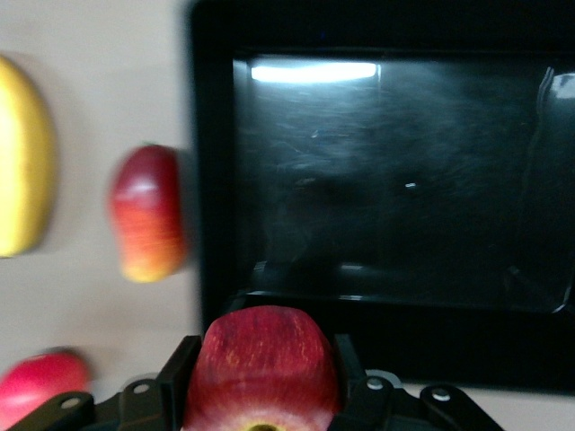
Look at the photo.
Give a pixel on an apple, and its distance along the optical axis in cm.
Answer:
260,368, 12.0 cm
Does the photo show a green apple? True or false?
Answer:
false
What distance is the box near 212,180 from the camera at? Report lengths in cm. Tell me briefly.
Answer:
Somewhere near 24.6 cm.
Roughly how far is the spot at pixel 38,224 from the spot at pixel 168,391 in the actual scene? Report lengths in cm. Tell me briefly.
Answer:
29.6 cm
